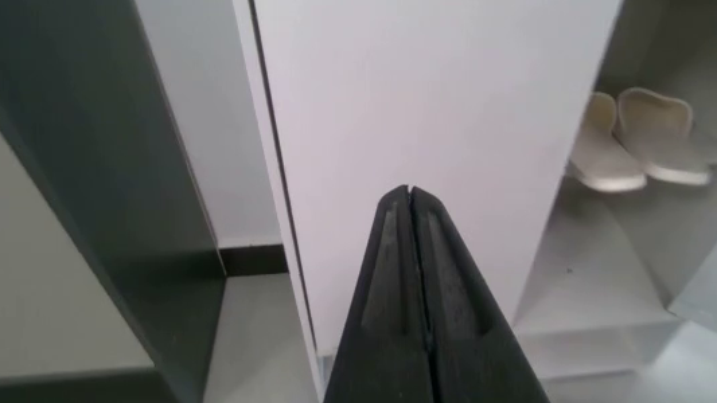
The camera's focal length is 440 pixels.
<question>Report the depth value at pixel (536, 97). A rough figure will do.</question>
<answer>approx. 33 cm</answer>
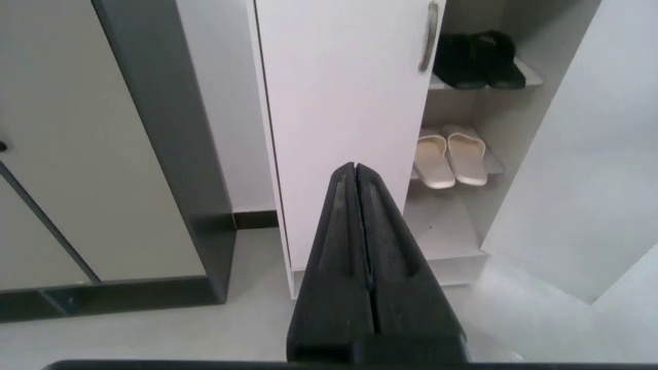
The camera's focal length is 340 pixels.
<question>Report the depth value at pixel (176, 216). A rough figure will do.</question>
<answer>approx. 62 cm</answer>
